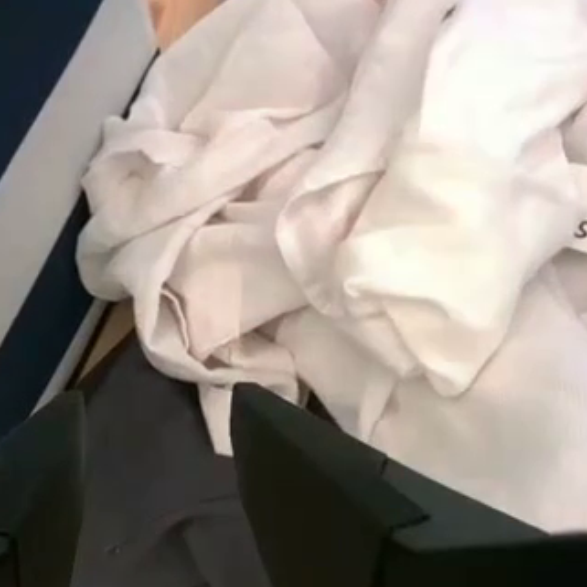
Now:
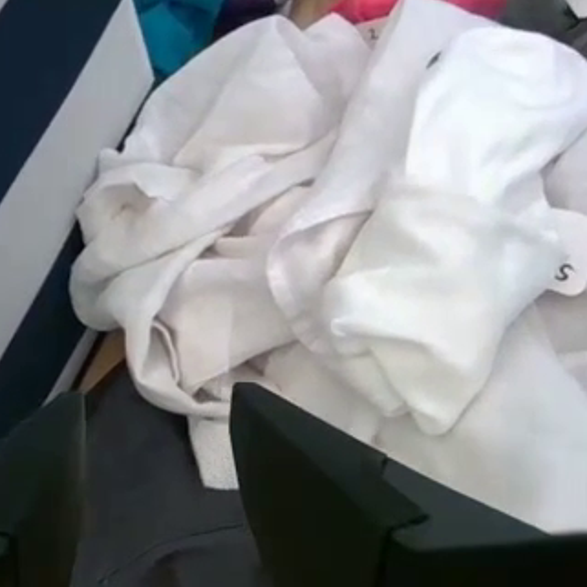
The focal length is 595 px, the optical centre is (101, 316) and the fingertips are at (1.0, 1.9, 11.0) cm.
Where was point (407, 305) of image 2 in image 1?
[421, 264]
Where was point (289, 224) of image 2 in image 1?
[299, 186]
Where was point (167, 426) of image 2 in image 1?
[177, 395]
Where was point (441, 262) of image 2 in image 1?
[456, 220]
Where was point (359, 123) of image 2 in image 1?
[370, 82]
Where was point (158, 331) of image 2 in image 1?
[167, 299]
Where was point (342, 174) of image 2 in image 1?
[354, 134]
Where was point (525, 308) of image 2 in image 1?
[543, 266]
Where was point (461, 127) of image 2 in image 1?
[477, 81]
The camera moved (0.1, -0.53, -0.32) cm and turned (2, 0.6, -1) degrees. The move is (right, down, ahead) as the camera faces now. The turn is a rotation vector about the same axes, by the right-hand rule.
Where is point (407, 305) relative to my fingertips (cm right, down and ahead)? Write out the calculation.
Same point in image 1: (421, 264)
Lens distortion: small, but the point shifts too little to triangulate reliably
Estimated depth ≈ 22.7 cm
Right of the camera = (x - centre x) * depth / focal length = (407 - 101) * 22.7 / 595 = 11.7 cm
Down from the camera = (y - centre y) * depth / focal length = (305 - 316) * 22.7 / 595 = -0.4 cm
Offset = (right, down, depth) - fingertips = (11.7, -0.4, 22.7) - (1.0, 1.9, 11.0) = (10.7, -2.3, 11.7) cm
Would the fingertips close on that exact spot? no
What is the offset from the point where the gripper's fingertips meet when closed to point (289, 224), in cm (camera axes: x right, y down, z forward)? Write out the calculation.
Same point in image 1: (299, 186)
Lens distortion: small
With the camera's turn undone = (299, 186) rotated by (-2, -0.6, 1) degrees = (293, 211)
Disparity in y = 211 - 224 = -13 px
Pixels from centre = 211 - 316 = -105 px
Depth = (focal length * move down - pixels from centre * move ahead) / disparity = (595 * (-0.53) - (-105) * (-0.32)) / (-13) = (-315.35 - 33.6) / (-13) = -348.95 / (-13) = 26.8 cm
Right of the camera = (x - centre x) * depth / focal length = (289 - 101) * 26.8 / 595 = 8.5 cm
Down from the camera = (y - centre y) * depth / focal length = (224 - 316) * 26.8 / 595 = -4.1 cm
Offset = (right, down, depth) - fingertips = (8.5, -4.1, 26.8) - (1.0, 1.9, 11.0) = (7.5, -6.0, 15.8) cm
Would the fingertips close on that exact spot? no
